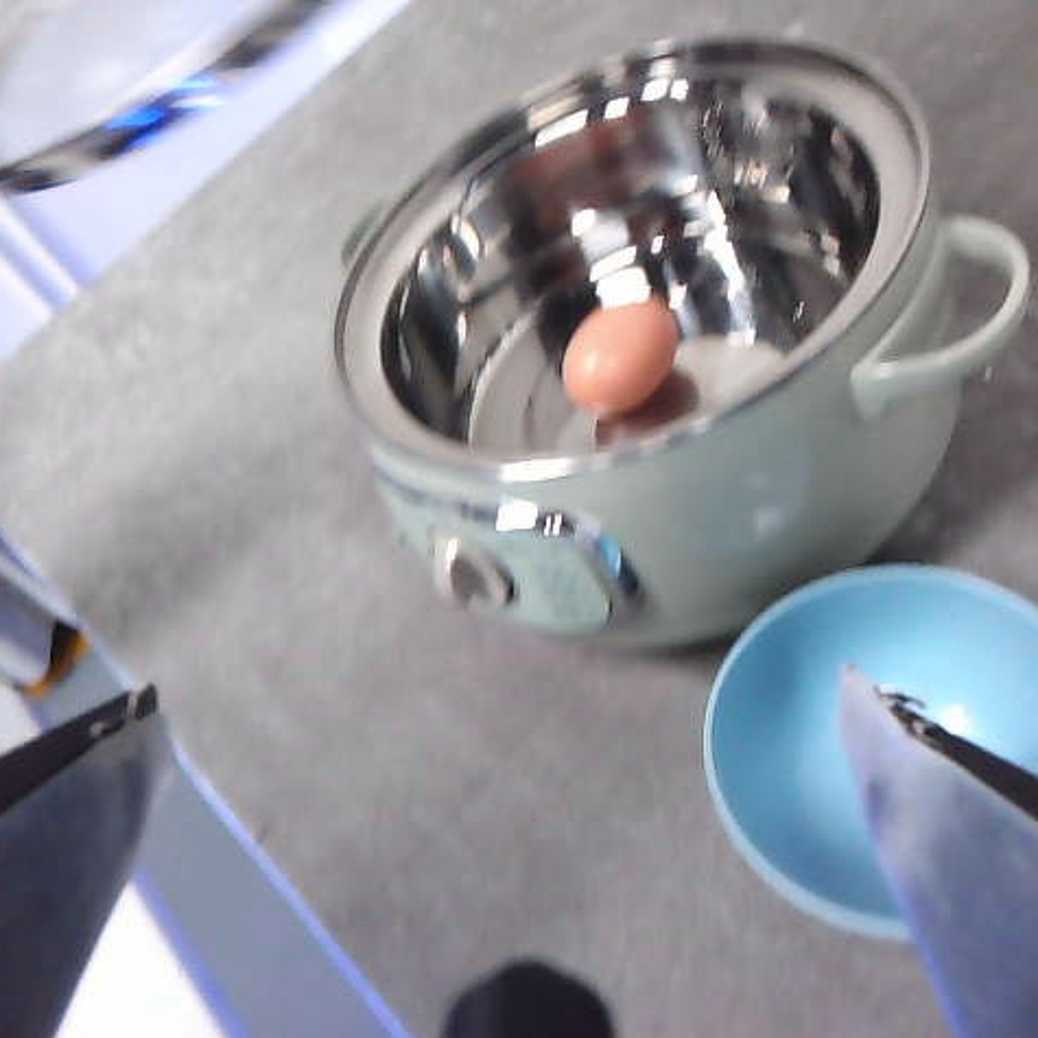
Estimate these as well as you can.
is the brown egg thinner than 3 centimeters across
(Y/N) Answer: N.
